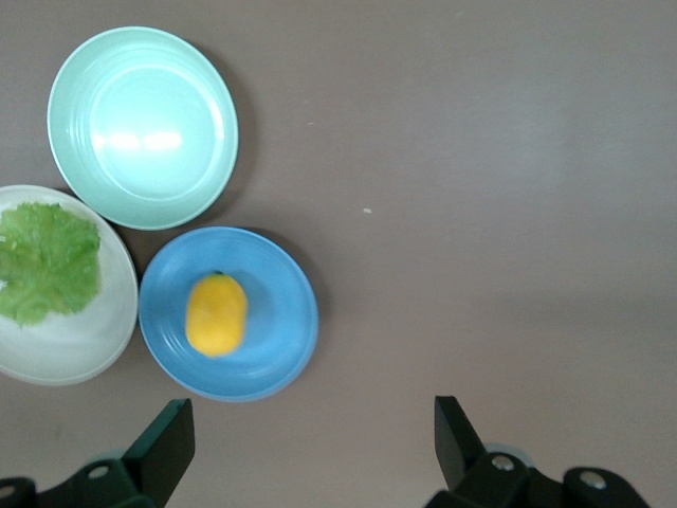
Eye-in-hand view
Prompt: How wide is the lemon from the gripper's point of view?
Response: I'd put it at 5.9 cm.

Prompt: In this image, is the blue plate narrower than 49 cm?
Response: yes

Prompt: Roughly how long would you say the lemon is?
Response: That's around 8.5 cm.

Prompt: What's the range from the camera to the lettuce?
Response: Depth: 41.9 cm.

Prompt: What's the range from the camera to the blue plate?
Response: 45.3 cm or so.

